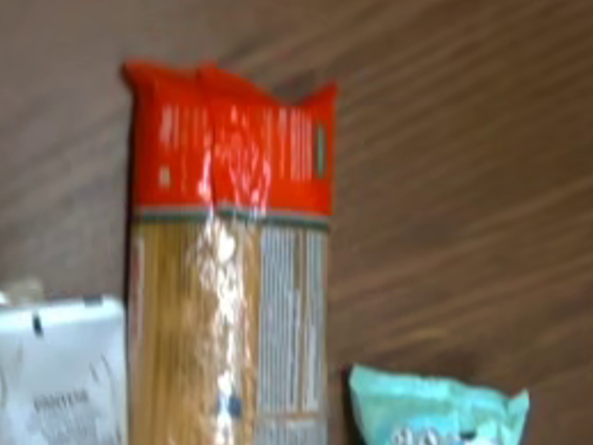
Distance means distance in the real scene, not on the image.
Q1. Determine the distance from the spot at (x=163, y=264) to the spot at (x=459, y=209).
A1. ~6.3 inches.

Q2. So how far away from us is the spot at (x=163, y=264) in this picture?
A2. ~11.7 inches.

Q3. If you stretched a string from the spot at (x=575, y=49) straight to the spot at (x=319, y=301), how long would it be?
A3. ~8.5 inches.

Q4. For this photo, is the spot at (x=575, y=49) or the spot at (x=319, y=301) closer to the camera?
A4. The spot at (x=319, y=301).

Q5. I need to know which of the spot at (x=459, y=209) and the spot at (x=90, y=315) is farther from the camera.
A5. The spot at (x=459, y=209).

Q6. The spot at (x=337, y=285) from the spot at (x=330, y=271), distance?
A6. ~0.3 inches.

